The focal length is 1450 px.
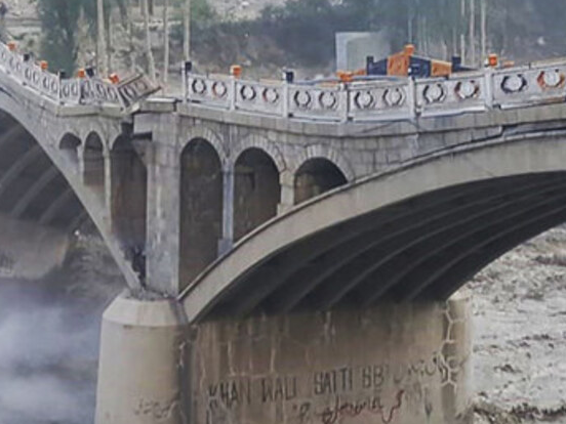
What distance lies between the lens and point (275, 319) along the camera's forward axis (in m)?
26.3

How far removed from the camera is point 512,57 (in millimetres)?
62860

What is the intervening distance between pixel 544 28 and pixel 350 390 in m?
40.0

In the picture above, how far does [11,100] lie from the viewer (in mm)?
32704

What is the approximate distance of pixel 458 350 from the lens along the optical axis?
29107 mm

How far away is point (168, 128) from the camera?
2553 cm

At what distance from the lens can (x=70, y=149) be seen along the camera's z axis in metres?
30.0

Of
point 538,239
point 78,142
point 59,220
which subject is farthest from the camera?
point 538,239

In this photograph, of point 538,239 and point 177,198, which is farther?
point 538,239

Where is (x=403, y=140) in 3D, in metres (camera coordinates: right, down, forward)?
(1.68, -0.99, 20.22)

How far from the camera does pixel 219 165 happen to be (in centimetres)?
2561

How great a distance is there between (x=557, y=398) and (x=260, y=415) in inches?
394

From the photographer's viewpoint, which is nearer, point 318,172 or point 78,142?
point 318,172

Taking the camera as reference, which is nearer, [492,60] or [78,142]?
[492,60]

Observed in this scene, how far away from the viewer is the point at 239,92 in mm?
23654

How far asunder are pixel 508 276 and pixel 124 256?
71.3ft

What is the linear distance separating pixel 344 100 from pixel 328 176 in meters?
1.85

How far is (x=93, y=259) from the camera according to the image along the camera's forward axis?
4102 cm

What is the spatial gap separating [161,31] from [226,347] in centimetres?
3603

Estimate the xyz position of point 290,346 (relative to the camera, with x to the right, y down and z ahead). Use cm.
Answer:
(14, 246, 2649)

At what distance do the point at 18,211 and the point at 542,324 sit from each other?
15.1 meters

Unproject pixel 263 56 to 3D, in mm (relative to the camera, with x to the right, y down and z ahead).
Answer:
(-887, -6895, 64119)

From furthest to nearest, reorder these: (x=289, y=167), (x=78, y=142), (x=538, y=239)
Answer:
(x=538, y=239) → (x=78, y=142) → (x=289, y=167)
